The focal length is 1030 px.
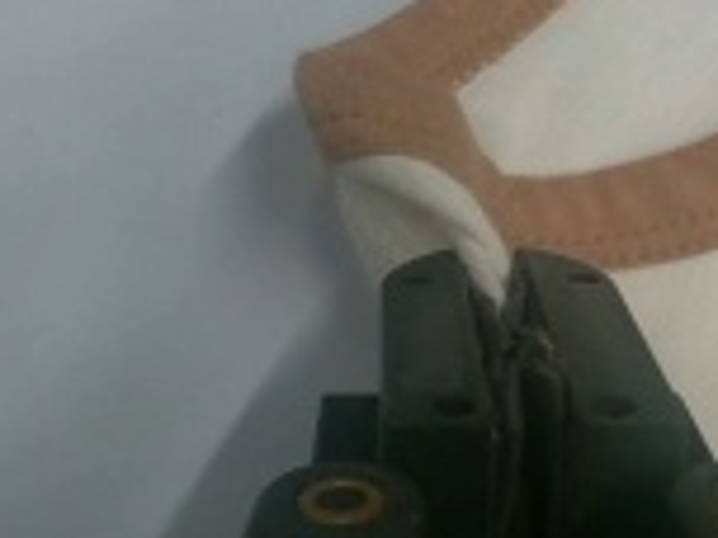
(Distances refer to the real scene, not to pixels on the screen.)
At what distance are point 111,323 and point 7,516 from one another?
0.076 ft

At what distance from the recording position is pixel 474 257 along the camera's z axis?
3.85 inches

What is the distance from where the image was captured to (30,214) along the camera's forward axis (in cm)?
12.0

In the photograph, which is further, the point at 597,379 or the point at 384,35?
the point at 384,35

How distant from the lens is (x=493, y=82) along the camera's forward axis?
4.56 inches

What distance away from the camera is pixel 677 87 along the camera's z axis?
0.126 meters

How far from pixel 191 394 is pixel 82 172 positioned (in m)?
0.030

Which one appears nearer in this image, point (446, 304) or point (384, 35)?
point (446, 304)

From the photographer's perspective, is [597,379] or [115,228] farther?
[115,228]

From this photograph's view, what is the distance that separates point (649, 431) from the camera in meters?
0.076

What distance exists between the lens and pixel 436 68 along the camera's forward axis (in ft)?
0.361

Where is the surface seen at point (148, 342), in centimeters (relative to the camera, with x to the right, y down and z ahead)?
(-2.3, 0.8, 11.4)

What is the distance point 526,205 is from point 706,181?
0.030m

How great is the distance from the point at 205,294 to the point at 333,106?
2.7cm

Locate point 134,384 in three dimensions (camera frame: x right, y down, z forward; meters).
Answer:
(-0.024, 0.013, 0.112)

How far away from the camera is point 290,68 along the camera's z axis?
4.98 inches

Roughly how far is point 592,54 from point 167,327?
62 millimetres

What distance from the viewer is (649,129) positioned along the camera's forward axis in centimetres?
12.3

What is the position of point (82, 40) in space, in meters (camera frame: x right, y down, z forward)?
(-0.034, -0.028, 0.128)

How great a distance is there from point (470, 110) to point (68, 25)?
5.4 cm

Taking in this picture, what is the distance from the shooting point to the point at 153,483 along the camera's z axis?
0.108 meters
